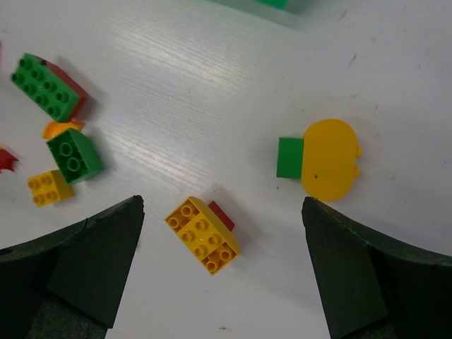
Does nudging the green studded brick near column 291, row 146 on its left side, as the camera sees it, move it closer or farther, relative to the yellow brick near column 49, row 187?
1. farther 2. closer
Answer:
1. farther
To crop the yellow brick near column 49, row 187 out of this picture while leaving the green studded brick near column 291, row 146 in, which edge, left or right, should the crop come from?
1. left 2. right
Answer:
1. left
